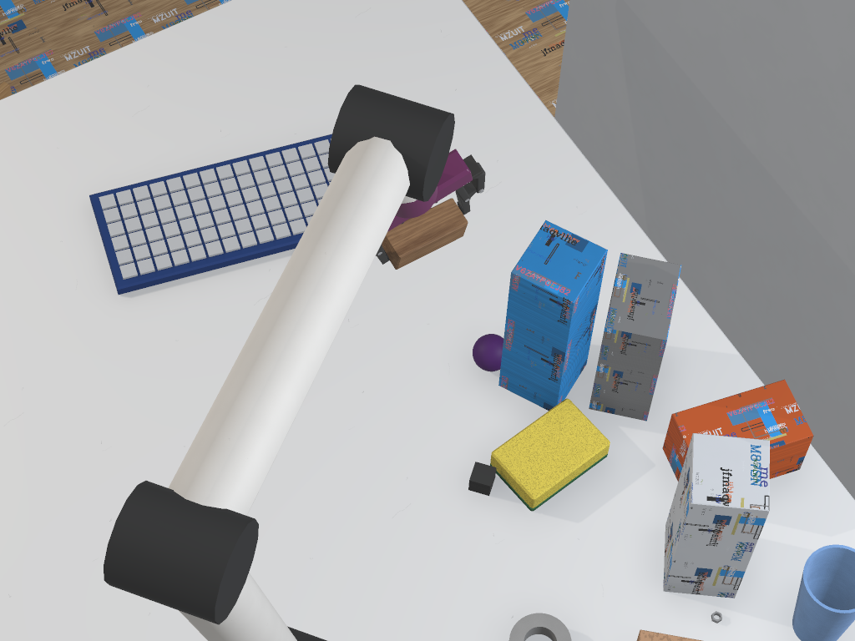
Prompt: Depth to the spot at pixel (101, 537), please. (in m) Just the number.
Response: 1.93

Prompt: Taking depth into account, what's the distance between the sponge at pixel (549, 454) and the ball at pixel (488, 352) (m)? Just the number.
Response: 0.13

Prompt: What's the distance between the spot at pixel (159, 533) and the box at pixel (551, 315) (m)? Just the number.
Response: 0.70

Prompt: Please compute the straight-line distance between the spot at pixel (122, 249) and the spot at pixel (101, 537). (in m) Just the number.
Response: 0.33

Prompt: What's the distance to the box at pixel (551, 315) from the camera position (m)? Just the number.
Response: 1.86

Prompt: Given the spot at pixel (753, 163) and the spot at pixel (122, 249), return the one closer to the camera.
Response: spot at pixel (122, 249)

